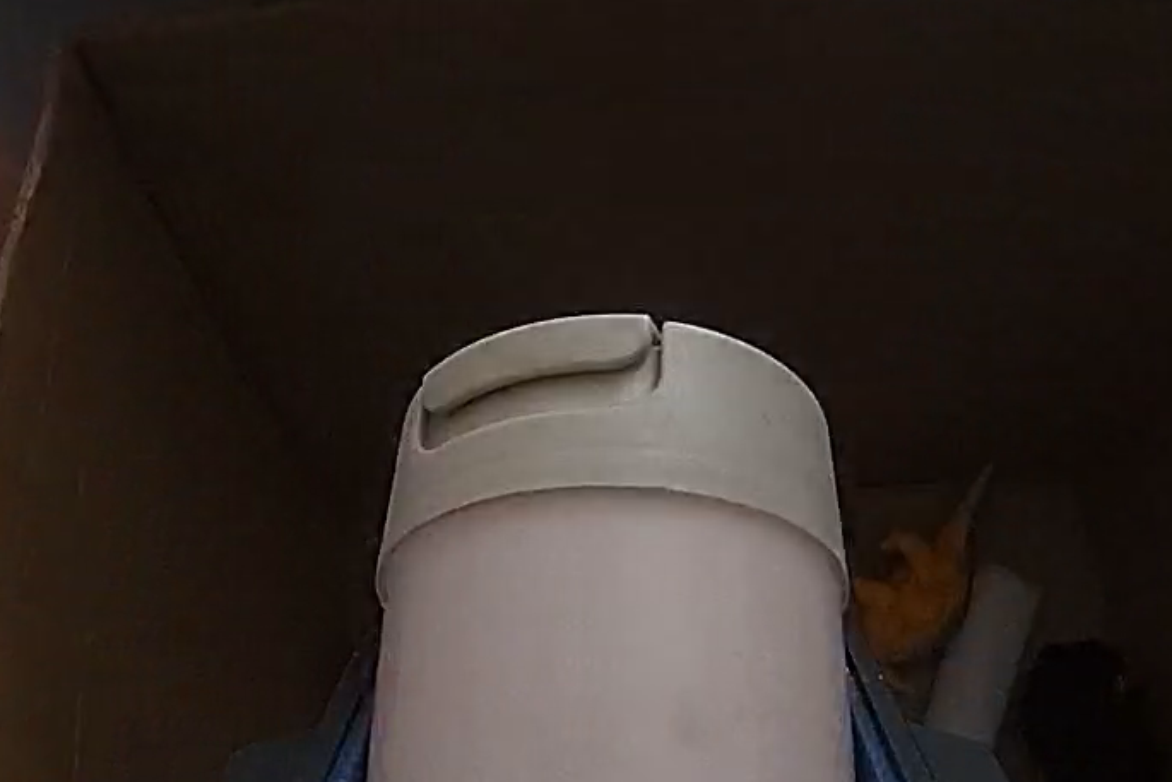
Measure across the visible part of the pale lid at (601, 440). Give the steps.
Actual size ≈ 4.3 cm
Edges: (402, 439), (829, 442)
Apparent size = √((829 - 402)² + (442 - 439)²) = 427 px
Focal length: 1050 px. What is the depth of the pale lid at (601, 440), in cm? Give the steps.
Depth = focal length · actual size / apparent size = 1050 · 4.3 / 427 = 10.6 cm
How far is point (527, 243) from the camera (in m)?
0.276
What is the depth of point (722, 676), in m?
0.086
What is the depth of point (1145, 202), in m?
0.273
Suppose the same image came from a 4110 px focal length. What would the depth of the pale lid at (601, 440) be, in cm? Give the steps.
Depth = focal length · actual size / apparent size = 4110 · 4.3 / 427 = 41.4 cm
